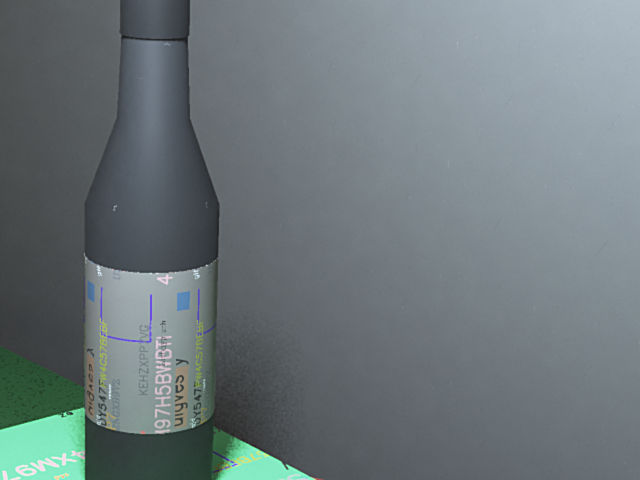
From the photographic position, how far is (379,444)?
91.7 cm

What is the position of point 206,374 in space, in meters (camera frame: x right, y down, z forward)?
(-0.051, 0.061, 0.656)

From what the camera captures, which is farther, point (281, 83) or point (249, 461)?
point (281, 83)

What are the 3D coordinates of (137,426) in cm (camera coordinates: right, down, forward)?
(-8.1, 8.3, 64.5)

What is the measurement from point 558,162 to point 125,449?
288mm

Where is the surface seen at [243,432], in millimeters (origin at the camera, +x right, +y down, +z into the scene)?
(-53, 134, 1013)

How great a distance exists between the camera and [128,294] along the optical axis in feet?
2.063

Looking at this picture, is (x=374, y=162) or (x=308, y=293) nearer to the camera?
(x=374, y=162)

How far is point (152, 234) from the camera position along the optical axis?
621mm

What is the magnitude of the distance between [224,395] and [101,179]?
0.415 metres

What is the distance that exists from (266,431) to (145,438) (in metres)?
0.353

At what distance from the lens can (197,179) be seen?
2.072 ft

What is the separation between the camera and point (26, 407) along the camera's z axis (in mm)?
980

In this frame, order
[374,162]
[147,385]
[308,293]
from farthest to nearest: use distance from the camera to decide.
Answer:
[308,293], [374,162], [147,385]

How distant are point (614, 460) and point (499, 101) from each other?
20.6 cm

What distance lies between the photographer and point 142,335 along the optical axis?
633mm

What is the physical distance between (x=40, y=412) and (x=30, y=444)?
0.252 m

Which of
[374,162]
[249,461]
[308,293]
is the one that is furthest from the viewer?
[308,293]

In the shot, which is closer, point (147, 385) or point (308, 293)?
point (147, 385)

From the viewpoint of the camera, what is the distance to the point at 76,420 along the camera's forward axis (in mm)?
756

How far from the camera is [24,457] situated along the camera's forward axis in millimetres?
710

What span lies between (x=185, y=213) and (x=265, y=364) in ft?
1.222

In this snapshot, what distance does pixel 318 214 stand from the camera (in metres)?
0.923
